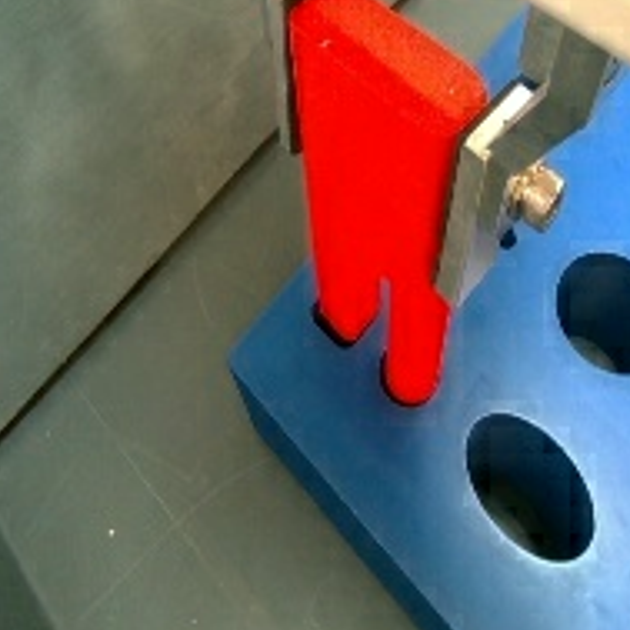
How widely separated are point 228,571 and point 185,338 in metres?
0.095

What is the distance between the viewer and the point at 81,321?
27.7 cm

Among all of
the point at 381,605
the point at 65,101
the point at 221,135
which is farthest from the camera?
the point at 221,135

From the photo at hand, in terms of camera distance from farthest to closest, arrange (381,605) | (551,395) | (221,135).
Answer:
(221,135) → (381,605) → (551,395)

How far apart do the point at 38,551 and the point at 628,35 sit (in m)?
0.263

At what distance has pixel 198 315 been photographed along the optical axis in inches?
11.17

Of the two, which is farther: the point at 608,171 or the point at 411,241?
the point at 608,171

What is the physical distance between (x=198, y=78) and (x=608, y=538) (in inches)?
10.37

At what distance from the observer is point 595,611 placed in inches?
6.14

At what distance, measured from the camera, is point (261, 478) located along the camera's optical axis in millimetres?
241

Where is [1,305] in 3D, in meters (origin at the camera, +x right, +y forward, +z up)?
(-0.151, 0.260, 0.004)

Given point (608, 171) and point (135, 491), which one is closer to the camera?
point (608, 171)

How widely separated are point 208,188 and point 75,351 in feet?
0.321

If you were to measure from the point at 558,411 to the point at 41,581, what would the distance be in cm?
22.1

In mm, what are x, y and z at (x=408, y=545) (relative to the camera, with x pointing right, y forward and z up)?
(31, 172, -57)

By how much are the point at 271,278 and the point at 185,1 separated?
0.422ft

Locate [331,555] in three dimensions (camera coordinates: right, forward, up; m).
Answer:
(0.007, 0.222, -0.076)

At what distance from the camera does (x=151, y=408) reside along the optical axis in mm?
264

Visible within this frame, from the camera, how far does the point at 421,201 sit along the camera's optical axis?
119 millimetres

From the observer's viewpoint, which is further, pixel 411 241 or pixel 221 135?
pixel 221 135

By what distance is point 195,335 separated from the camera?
278 millimetres

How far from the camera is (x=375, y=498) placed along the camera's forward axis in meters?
0.180

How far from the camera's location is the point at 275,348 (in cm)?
21.1
